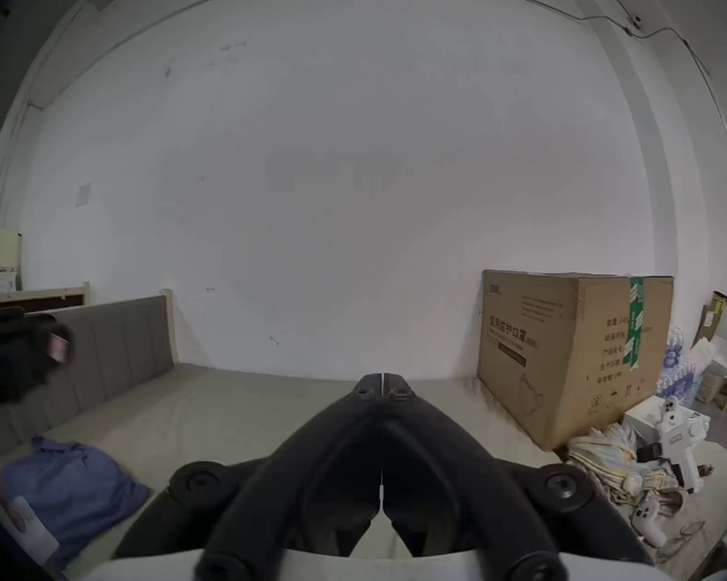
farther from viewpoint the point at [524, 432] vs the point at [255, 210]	The point at [255, 210].
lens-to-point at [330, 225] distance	108cm.
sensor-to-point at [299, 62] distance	100cm.
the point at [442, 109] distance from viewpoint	99cm.
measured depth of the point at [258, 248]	110cm.
